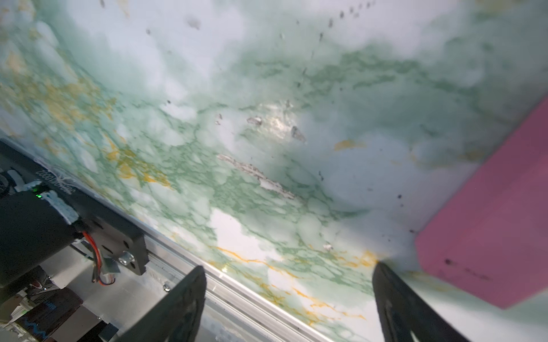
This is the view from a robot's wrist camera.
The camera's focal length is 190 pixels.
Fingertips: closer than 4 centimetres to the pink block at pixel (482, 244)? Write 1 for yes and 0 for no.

0

